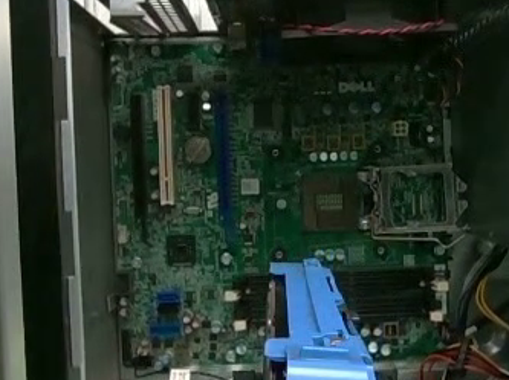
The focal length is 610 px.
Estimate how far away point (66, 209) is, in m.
0.293
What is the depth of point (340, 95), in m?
0.447
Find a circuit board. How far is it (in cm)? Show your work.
Pixel: (256, 161)
Edges: (115, 206), (451, 195)
Span in pixels = √((451 − 115)² + (206 − 195)²) = 336 px
Physical span ≈ 24.4 cm
Depth = focal length × physical span ÷ span in pixels = 610 × 24.4 ÷ 336 = 44.3 cm
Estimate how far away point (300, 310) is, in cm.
18.5
